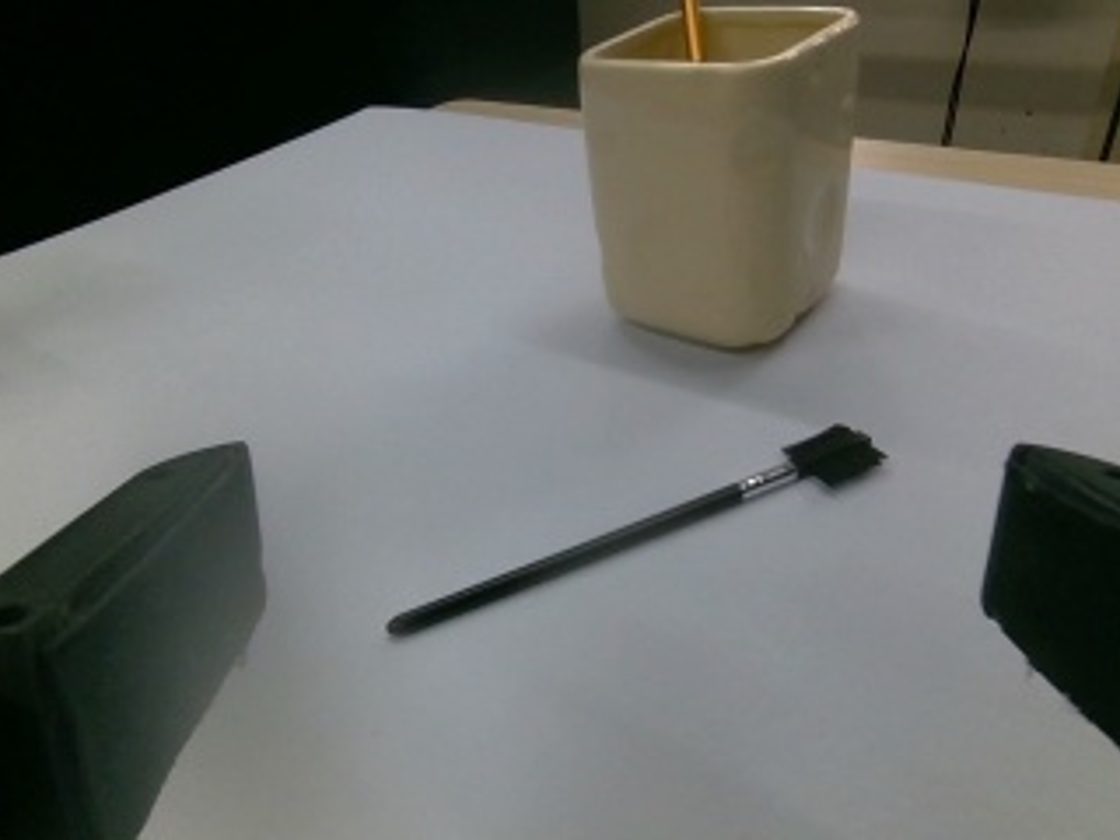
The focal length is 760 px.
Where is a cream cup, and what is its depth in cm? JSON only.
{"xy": [722, 166], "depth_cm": 25.4}
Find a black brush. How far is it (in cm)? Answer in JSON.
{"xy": [635, 530], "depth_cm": 23.4}
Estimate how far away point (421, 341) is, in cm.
34.8
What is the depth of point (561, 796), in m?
0.175
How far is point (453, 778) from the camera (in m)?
0.182
